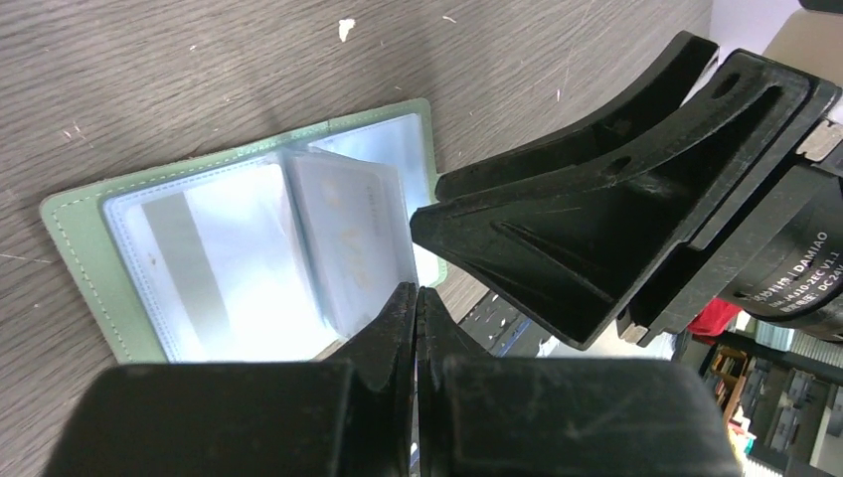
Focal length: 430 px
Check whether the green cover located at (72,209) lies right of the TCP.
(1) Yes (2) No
(2)
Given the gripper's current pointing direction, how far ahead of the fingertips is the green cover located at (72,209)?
8 millimetres
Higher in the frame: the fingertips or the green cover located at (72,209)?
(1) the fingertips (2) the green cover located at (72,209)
(2)
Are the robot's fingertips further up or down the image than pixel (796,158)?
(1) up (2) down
(2)
